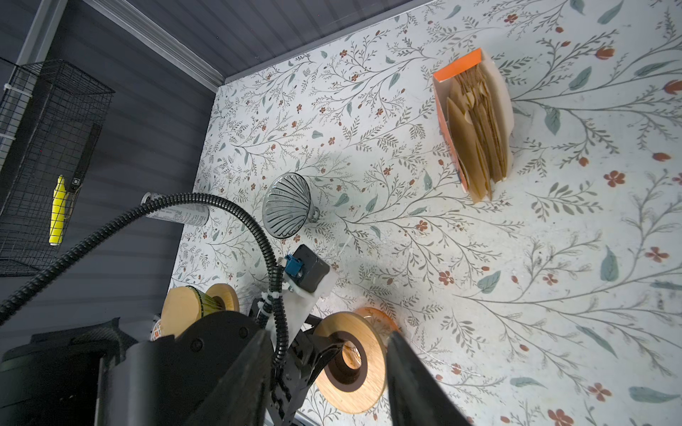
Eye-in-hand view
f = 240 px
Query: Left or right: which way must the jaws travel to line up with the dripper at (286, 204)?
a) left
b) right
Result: a) left
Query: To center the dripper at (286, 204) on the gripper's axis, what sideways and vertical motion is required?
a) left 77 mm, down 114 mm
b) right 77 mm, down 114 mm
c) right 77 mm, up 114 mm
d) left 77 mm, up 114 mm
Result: a) left 77 mm, down 114 mm
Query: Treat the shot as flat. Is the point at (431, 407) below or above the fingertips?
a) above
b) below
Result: b) below
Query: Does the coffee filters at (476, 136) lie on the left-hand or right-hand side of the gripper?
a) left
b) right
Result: b) right
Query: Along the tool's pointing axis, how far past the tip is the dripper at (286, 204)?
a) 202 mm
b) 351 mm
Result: b) 351 mm
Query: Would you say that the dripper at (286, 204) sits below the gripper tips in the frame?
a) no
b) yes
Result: a) no
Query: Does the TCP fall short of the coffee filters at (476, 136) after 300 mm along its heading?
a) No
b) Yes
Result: a) No
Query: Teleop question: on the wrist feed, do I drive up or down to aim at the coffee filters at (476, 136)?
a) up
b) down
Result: a) up
